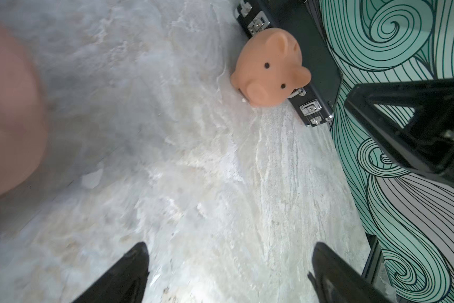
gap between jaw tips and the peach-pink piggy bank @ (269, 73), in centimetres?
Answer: 22.6
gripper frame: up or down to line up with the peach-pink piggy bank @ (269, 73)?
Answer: up
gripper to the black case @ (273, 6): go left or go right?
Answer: right
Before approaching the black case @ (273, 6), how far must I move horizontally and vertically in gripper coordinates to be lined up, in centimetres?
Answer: right by 8.4 / up by 16.2
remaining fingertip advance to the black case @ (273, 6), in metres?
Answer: 0.357
